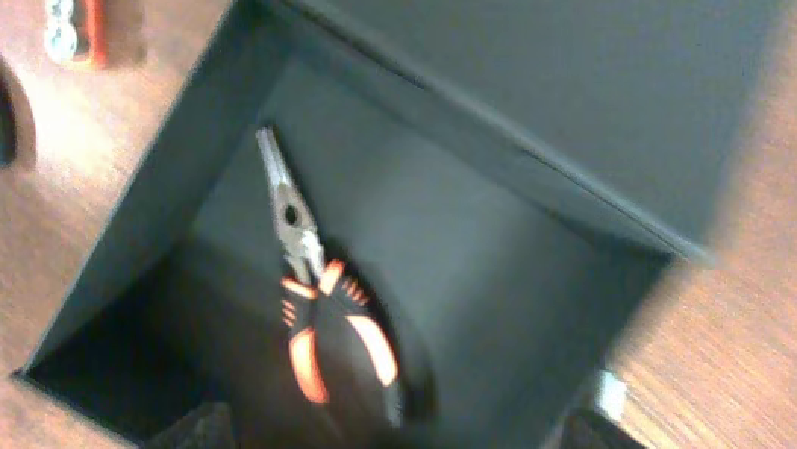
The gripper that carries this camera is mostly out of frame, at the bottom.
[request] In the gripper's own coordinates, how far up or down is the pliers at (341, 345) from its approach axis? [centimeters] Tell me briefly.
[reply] It's 8.7 cm down in the gripper's frame.
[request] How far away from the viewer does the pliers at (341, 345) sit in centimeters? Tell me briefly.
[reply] Looks like 26.7 cm.
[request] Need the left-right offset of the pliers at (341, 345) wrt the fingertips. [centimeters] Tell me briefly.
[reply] About 3.0 cm to the left.
